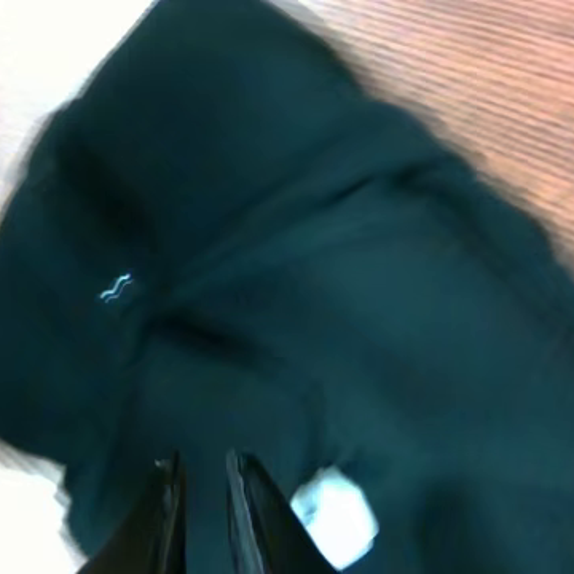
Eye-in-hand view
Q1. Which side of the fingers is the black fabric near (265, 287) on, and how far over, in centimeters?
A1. 1.5 centimeters to the right

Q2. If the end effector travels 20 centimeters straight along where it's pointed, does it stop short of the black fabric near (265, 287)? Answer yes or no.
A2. No

